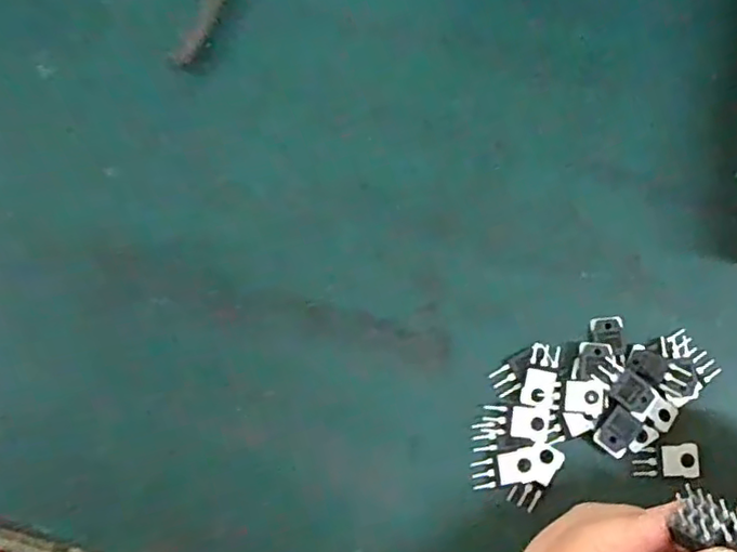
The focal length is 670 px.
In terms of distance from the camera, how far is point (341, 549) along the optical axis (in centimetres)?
30.6

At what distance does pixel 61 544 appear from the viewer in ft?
1.083

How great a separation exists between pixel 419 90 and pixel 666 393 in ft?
0.679

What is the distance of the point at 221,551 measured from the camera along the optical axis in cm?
31.3

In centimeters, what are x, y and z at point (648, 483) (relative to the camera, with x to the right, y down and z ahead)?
(12.9, 9.6, 28.2)

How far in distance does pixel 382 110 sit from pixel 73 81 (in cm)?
16.9

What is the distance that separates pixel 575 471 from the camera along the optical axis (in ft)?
0.954

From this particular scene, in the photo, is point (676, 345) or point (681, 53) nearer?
point (676, 345)

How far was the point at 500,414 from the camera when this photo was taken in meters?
0.302

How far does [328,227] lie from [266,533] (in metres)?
0.150

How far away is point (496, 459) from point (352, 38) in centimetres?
24.2

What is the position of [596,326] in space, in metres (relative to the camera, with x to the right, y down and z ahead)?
(0.112, 0.025, 0.309)

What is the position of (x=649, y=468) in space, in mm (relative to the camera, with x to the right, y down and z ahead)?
(130, 89, 283)

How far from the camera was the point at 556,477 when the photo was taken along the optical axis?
0.956 feet

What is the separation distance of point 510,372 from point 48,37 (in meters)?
0.316

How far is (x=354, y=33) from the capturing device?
38.9 cm

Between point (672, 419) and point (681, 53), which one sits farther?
point (681, 53)

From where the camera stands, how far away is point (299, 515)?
313mm

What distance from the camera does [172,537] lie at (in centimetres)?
32.2

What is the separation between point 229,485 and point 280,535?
3.5cm
